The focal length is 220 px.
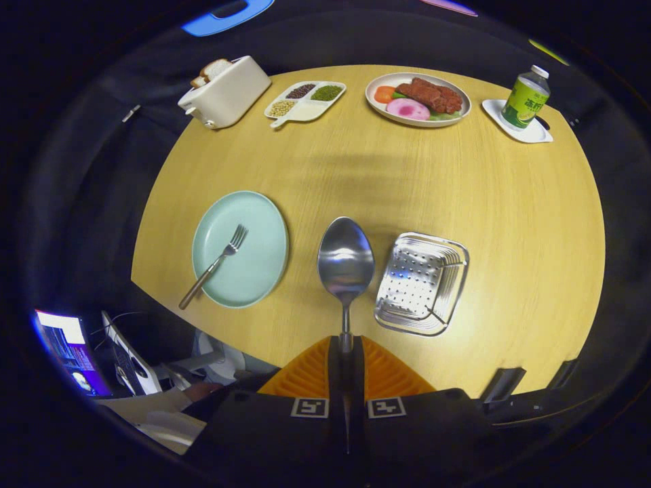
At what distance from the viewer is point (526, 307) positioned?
20.9 cm

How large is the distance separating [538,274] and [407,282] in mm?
214

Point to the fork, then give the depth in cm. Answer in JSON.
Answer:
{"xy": [214, 266], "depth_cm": 35.4}

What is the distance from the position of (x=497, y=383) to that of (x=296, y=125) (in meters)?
0.638

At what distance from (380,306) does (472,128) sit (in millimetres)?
391

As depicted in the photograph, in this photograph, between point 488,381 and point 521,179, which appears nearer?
point 488,381

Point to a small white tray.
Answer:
(536, 133)

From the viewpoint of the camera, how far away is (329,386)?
7.7 cm

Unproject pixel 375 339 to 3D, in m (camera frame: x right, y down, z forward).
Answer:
(0.066, 0.151, 0.273)

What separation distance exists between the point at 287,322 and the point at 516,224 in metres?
0.389

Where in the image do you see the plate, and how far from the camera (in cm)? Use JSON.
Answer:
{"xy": [262, 224], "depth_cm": 35.0}

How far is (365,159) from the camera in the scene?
32.7 centimetres

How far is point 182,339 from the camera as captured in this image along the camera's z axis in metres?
1.241

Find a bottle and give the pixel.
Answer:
[525,99]

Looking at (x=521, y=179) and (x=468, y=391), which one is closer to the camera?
(x=468, y=391)

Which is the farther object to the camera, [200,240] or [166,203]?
[166,203]

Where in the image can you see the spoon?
(346, 261)

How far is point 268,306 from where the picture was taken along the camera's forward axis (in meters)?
0.329

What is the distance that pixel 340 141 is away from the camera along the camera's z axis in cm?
34.9

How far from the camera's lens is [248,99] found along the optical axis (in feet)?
1.406

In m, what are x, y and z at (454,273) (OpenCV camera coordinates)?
(0.170, 0.044, 0.256)

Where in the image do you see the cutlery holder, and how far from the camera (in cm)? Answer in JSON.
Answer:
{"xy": [422, 282], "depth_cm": 26.6}

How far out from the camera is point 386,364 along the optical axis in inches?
3.67
